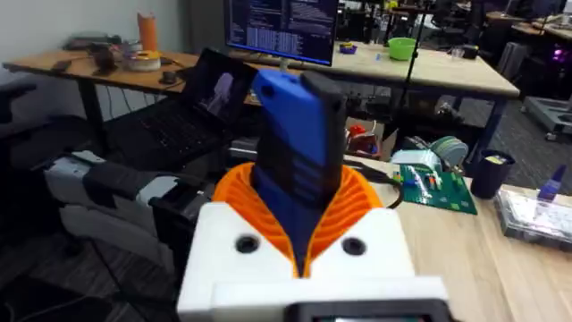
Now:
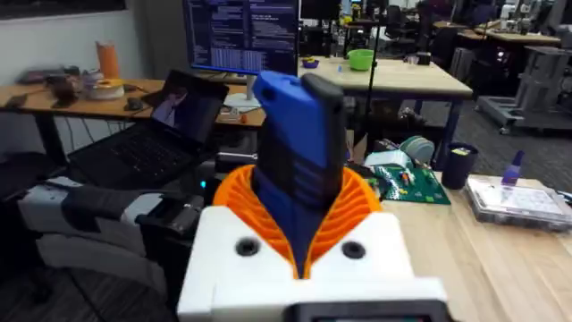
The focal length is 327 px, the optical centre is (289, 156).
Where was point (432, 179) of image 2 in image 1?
[460, 185]
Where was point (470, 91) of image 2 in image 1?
[517, 91]
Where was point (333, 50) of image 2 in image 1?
[374, 36]
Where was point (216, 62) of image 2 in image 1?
[252, 41]
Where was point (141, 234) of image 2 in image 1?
[153, 217]
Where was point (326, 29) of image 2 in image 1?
[369, 13]
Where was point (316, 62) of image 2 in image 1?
[354, 47]
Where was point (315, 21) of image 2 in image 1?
[358, 4]
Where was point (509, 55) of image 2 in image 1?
[567, 55]
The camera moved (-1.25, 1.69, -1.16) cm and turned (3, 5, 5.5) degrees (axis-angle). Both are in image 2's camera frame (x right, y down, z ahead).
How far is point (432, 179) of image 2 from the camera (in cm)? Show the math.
In image 1: (460, 185)
Lens distortion: small
Without the rotation = (460, 185) rotated by (-3, -5, -5.5) degrees = (429, 186)
Disparity in y = 186 - 179 = 7 px, too small to triangulate
Estimated depth ≈ 85.0 cm
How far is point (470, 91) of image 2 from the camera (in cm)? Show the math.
In image 1: (517, 91)
Lens distortion: small
Without the rotation = (517, 91) rotated by (-3, -5, -5.5) degrees = (469, 93)
Disparity in y = 93 - 91 = 2 px, too small to triangulate
Estimated depth ≈ 216.6 cm
